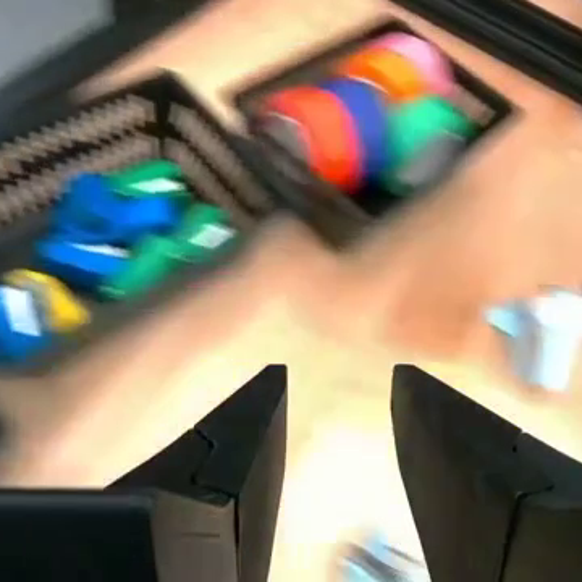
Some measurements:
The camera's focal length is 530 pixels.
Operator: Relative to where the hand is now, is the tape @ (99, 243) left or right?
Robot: left
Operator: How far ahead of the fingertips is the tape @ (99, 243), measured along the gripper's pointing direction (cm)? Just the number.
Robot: 15.9
